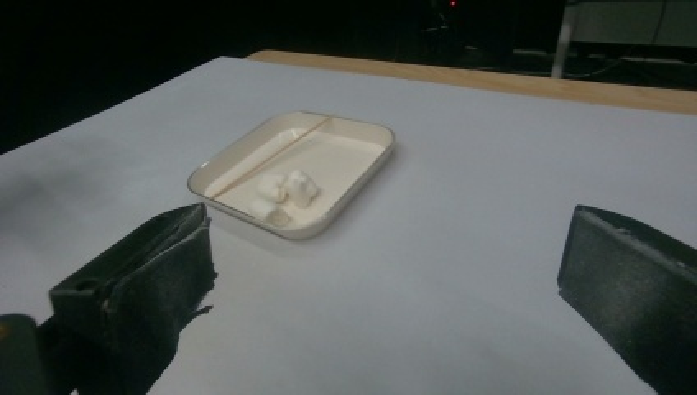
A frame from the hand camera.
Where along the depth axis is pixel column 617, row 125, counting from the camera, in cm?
~31.2 cm
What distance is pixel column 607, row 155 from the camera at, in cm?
~28.4 cm
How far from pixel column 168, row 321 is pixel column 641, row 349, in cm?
~9.3 cm
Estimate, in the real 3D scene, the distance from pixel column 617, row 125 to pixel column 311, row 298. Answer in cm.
~30.2 cm
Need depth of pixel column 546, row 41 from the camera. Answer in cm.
~161.4 cm
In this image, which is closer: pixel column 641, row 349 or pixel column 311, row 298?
pixel column 641, row 349
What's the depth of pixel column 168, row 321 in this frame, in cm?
~7.1 cm
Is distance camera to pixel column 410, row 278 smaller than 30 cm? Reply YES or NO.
YES
